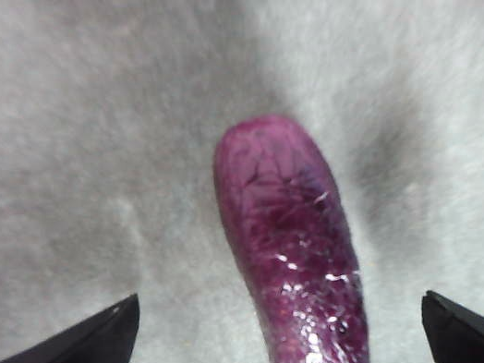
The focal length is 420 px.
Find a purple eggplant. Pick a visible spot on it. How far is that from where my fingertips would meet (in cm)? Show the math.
Where the fingertips would meet: at (281, 306), depth ≈ 13.3 cm
Purple eggplant: at (284, 222), depth ≈ 12.5 cm
Forward = object depth − fingertip depth = 12.5 − 13.3 = -0.8 cm
Right of the fingertips ≈ 0.1 cm
Down from the fingertips ≈ -2.7 cm
Total distance = √(forward² + right² + down²) = √((-0.8)² + 0.1² + (-2.7)²) = 2.8 cm
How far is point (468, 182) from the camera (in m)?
0.181
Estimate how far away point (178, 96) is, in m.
0.156
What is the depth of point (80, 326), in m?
0.107
